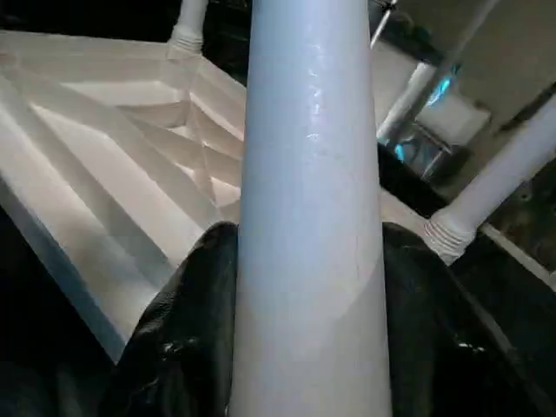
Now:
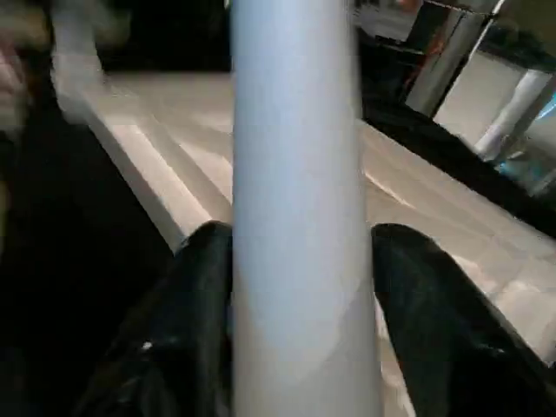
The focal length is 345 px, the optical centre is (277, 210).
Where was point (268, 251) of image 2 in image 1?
moved
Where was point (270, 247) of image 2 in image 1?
moved
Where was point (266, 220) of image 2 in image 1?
moved
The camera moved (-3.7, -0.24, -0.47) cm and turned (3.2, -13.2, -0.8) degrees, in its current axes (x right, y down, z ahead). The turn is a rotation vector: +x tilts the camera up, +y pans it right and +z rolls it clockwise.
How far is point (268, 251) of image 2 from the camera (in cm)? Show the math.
In image 1: it moved, so can't triangulate
Estimated depth ~ 8.0 cm
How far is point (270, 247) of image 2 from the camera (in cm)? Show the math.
In image 1: it moved, so can't triangulate
Estimated depth ~ 8.0 cm
